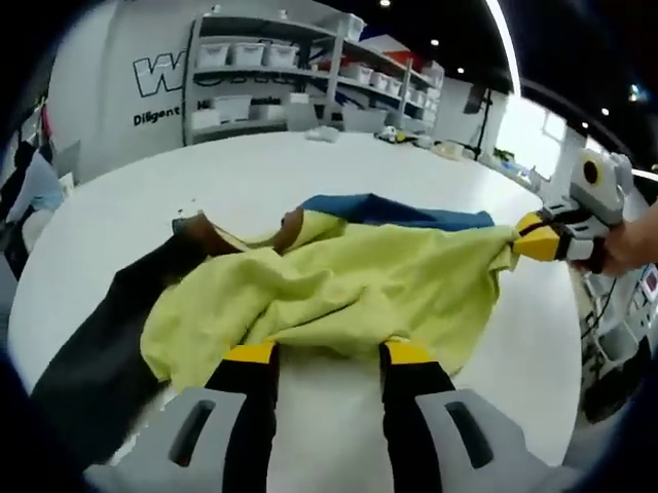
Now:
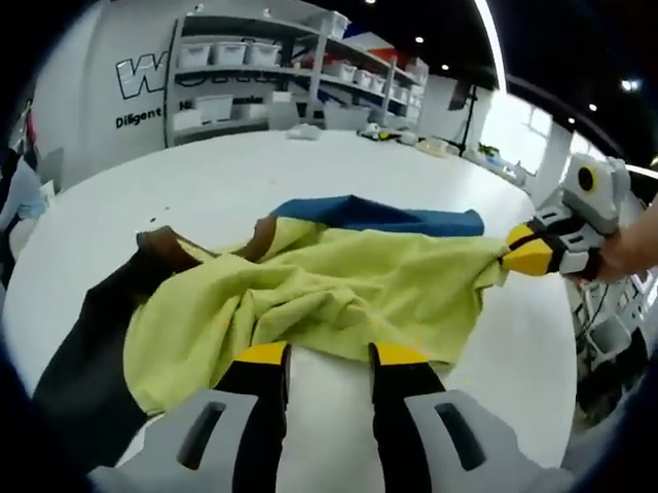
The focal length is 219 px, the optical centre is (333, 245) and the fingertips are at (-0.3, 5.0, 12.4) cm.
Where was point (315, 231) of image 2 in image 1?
[338, 225]
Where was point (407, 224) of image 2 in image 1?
[424, 222]
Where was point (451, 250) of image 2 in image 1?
[465, 241]
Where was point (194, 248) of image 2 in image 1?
[227, 235]
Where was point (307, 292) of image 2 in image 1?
[329, 282]
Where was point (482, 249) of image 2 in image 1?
[494, 235]
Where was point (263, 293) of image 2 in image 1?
[287, 282]
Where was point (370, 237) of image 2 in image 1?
[389, 232]
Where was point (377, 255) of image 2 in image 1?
[395, 248]
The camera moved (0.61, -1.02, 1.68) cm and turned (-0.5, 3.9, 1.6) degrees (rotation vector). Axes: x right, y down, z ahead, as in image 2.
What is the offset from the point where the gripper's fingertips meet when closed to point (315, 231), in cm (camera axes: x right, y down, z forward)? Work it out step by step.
Match in image 1: (338, 225)
Lens distortion: small
Corrected for the turn = (338, 225) rotated by (0.5, -3.9, -1.6) degrees = (322, 223)
Parallax in y = 223 - 231 = -8 px, too small to triangulate
Depth by eye ≈ 24.1 cm
Right of the camera = (x - centre x) × depth / focal length = (315 - 333) × 24.1 / 219 = -2.0 cm
Down from the camera = (y - centre y) × depth / focal length = (231 - 245) × 24.1 / 219 = -1.5 cm
From the fingertips = (right, down, depth) - fingertips = (-2.0, -1.5, 24.1) - (-0.3, 5.0, 12.4) = (-1.7, -6.5, 11.7) cm
Would closing now pinch that exact spot? no
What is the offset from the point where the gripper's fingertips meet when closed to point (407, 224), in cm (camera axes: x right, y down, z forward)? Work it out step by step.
Match in image 1: (424, 222)
Lens distortion: small
Corrected for the turn = (424, 222) rotated by (0.5, -3.9, -1.6) degrees = (406, 218)
Parallax in y = 218 - 224 = -6 px, too small to triangulate
Depth by eye ≈ 30.7 cm
Right of the camera ≈ 10.9 cm
Down from the camera ≈ -3.1 cm
From the fingertips = (right, down, depth) - fingertips = (10.9, -3.1, 30.7) - (-0.3, 5.0, 12.4) = (11.2, -8.1, 18.3) cm
Would closing now pinch that exact spot? no
